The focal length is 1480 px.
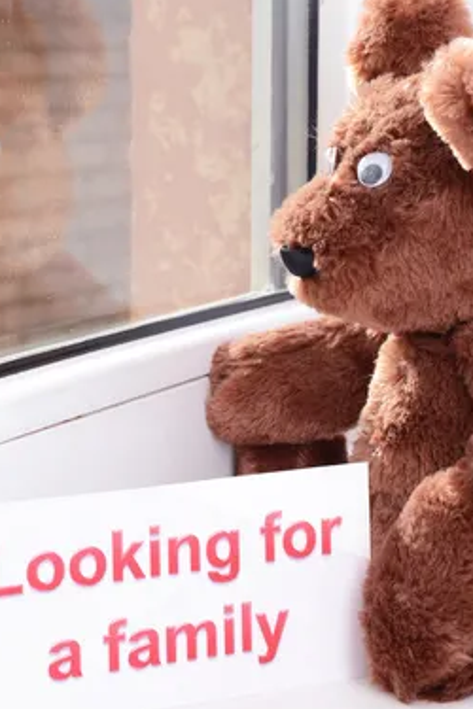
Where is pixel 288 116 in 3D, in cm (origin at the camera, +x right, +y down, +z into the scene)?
(4, -19, 120)

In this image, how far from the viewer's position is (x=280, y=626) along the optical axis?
3.03 ft

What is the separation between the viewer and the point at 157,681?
0.90m

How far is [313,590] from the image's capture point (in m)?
0.93

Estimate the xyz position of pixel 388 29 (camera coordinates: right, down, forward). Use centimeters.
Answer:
(10, -21, 96)

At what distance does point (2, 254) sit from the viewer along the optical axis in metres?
1.00

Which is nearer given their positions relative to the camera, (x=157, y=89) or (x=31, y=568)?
(x=31, y=568)

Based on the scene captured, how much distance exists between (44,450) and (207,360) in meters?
0.16

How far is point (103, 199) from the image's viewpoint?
42.3 inches

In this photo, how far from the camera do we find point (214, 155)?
46.5 inches

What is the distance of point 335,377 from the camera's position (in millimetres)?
1015

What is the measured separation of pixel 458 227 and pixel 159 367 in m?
0.25

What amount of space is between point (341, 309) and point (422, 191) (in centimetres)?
9

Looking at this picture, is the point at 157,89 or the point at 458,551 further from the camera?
the point at 157,89

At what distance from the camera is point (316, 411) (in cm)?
102

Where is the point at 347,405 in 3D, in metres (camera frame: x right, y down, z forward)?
(0.08, 0.04, 1.02)

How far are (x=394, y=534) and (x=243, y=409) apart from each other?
171 mm

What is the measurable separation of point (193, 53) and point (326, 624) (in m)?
0.47

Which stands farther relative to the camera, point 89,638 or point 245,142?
point 245,142

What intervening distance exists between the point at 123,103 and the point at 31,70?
0.33 feet

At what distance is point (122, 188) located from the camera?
1091mm
